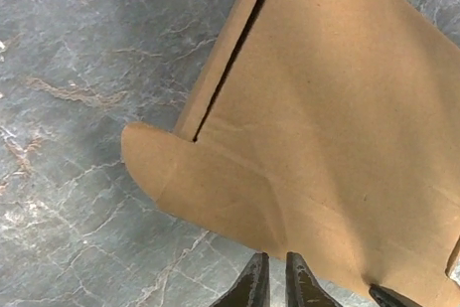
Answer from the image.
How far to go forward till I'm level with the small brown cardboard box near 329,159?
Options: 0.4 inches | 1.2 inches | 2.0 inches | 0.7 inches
1.2 inches
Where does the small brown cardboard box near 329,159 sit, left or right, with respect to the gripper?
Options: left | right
right
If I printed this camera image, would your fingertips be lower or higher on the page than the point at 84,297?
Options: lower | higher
higher
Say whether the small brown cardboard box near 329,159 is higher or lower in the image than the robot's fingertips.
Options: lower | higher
higher
